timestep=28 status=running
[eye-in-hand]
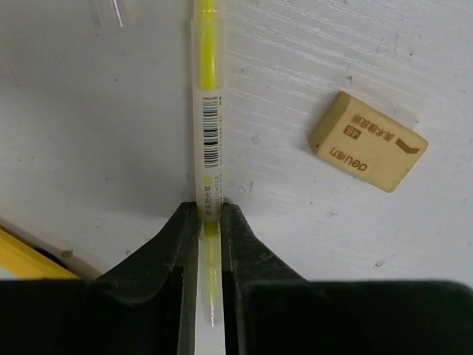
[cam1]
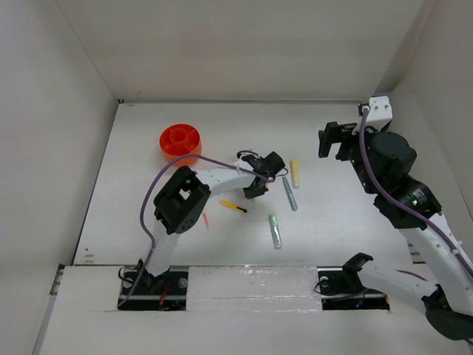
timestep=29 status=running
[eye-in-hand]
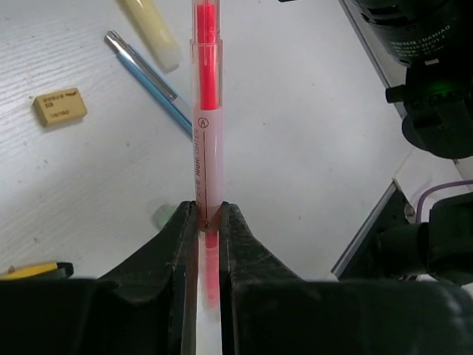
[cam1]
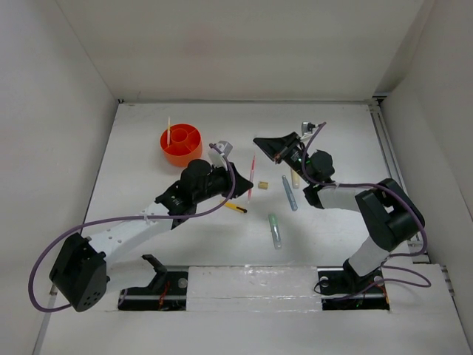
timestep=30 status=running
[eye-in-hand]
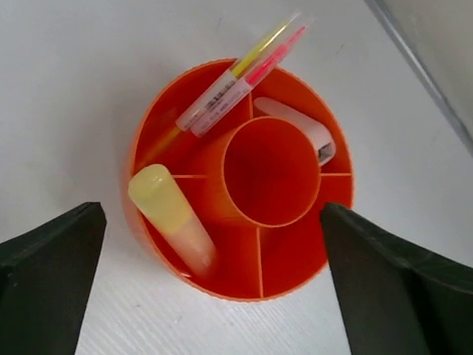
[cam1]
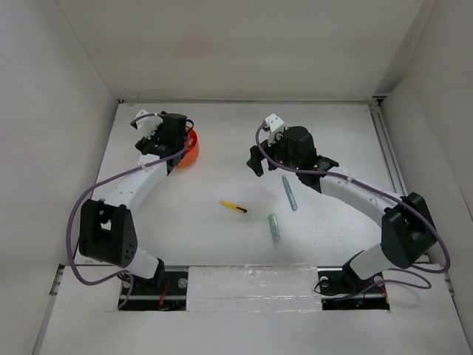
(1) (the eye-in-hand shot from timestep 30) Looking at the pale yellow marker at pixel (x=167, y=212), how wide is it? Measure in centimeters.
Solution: 2.2 cm
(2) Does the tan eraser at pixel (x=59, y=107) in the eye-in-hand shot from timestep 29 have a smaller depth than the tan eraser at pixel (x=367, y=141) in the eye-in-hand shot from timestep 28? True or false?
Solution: false
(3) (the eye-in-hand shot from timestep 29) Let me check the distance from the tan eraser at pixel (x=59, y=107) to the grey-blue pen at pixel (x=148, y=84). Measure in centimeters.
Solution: 8.7 cm
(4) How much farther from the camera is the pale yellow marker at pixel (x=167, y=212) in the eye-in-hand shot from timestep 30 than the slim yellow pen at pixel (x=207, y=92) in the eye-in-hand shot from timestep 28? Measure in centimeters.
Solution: 8.2 cm
